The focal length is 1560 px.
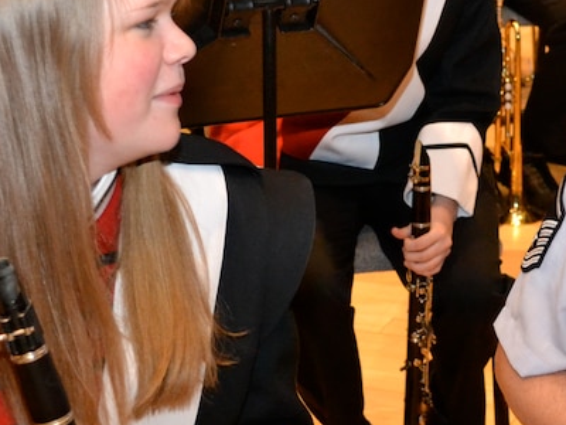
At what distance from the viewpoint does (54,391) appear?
1369 millimetres

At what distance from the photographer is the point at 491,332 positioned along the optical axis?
117 inches

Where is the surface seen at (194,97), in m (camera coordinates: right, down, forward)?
(-0.14, -0.19, 2.57)

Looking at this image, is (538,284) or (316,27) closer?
(538,284)

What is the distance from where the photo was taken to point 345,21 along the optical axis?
2.51m

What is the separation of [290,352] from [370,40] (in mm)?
911

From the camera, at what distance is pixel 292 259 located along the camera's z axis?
1708mm

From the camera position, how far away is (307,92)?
258 centimetres

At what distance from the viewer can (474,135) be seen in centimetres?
291

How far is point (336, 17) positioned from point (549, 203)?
215 centimetres

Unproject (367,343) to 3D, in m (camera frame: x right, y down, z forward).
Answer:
(0.20, 0.32, 3.78)

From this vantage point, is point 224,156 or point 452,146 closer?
point 224,156

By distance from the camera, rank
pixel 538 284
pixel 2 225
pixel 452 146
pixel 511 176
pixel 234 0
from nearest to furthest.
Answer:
pixel 2 225 → pixel 538 284 → pixel 234 0 → pixel 452 146 → pixel 511 176

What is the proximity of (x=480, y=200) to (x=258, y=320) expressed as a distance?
1418 mm

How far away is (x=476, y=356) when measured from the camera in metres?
2.99

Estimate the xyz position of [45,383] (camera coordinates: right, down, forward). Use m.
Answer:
(-0.20, 0.15, 1.36)

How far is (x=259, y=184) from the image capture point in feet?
5.67

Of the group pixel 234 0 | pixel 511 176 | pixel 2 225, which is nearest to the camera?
pixel 2 225

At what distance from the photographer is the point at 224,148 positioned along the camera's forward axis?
1.75 meters

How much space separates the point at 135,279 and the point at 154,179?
11 cm

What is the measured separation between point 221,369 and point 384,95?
101cm

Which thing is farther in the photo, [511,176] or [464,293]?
[511,176]

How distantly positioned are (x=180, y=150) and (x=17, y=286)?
0.41m
